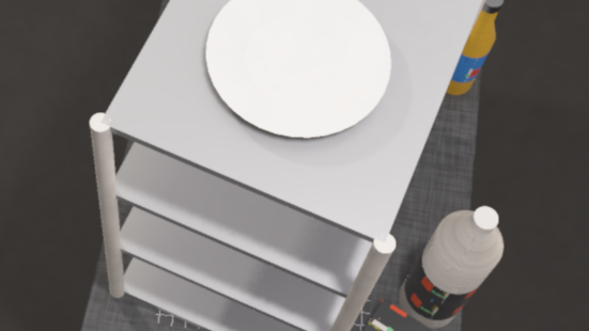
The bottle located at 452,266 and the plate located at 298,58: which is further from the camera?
The bottle.
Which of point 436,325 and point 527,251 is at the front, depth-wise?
Point 436,325.
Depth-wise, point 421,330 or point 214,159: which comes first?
Point 214,159.
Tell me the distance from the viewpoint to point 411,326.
1.55 m.
